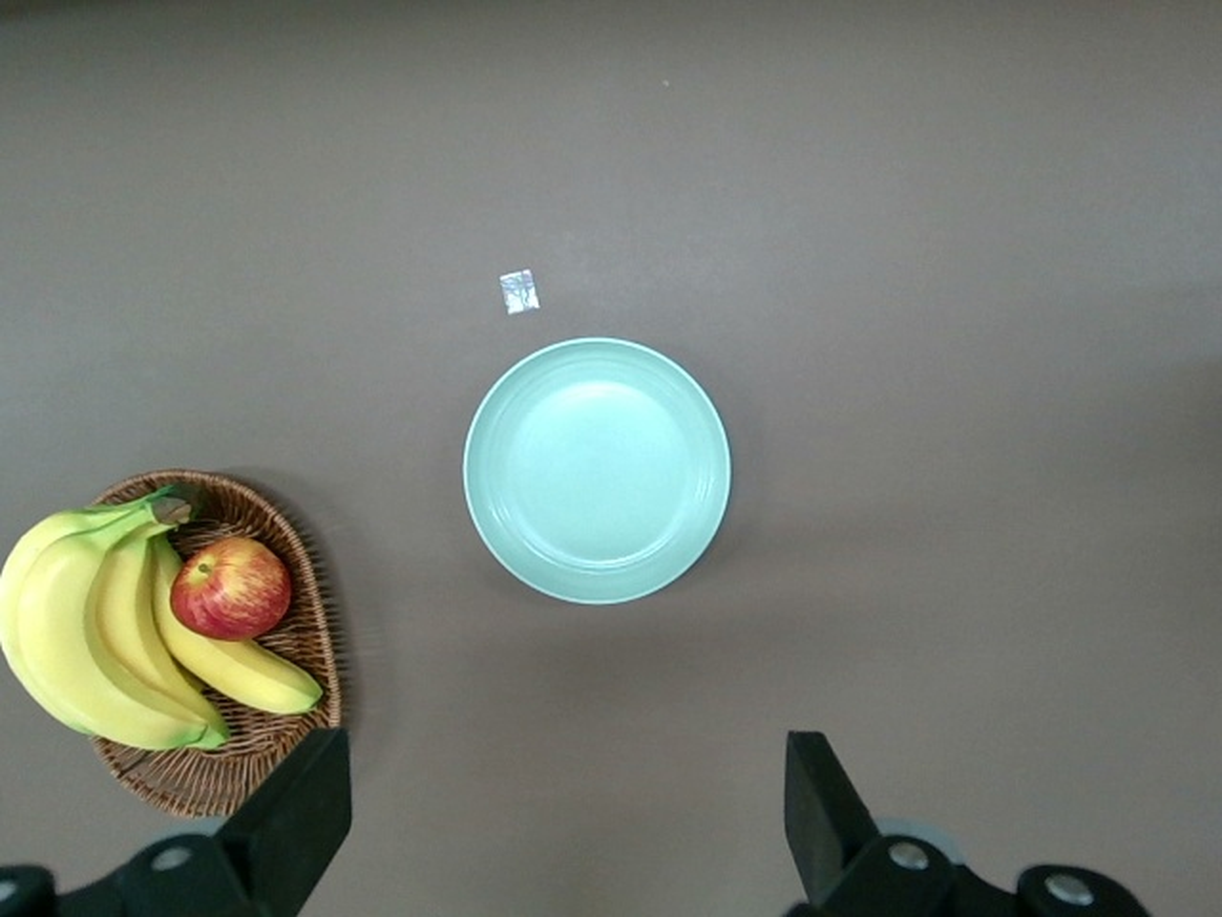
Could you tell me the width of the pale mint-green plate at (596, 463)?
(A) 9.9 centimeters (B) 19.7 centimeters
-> B
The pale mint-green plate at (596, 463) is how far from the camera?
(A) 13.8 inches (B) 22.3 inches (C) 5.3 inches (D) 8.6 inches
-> B
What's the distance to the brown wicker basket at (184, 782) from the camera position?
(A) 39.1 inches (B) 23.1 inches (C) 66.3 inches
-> B
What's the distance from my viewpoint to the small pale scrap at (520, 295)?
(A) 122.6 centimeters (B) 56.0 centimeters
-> B
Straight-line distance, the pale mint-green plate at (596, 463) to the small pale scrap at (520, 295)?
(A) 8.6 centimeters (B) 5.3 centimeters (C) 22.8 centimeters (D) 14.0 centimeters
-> D
